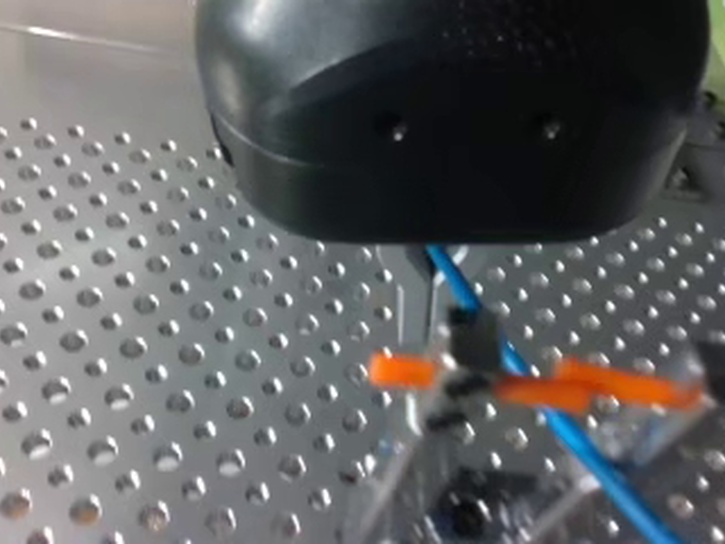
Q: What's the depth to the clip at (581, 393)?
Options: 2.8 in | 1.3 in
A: 2.8 in
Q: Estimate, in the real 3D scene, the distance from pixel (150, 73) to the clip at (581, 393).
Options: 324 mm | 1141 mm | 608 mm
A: 324 mm
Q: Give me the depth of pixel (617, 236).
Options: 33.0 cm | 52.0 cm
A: 33.0 cm
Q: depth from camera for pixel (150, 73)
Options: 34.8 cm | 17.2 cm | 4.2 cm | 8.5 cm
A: 34.8 cm
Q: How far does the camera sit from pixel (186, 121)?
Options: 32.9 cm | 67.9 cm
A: 32.9 cm
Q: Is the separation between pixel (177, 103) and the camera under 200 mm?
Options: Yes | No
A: No
